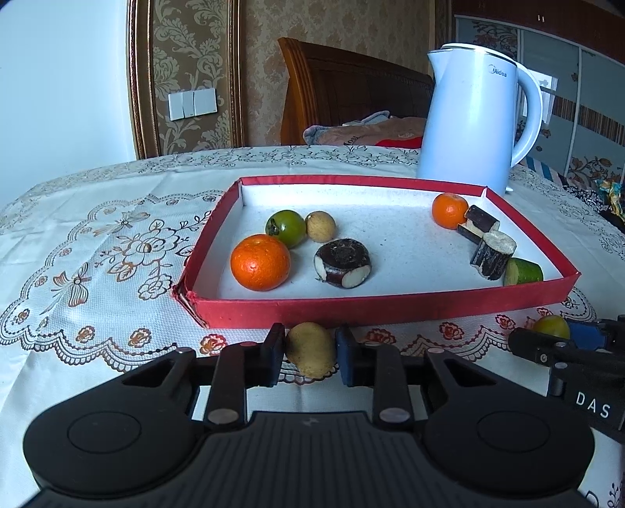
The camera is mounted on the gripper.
Query: In three-dimensional space, how far apart are point (152, 115) and point (303, 378) in metres? Number only.
Result: 0.900
Query: Which is farther from the spot the photo was taken from, point (152, 115) or the worktop @ (98, 242)?
Result: point (152, 115)
Query: How far off is the red tray @ (383, 305) from the tan longan @ (311, 349) in metres? Number only.
Result: 0.058
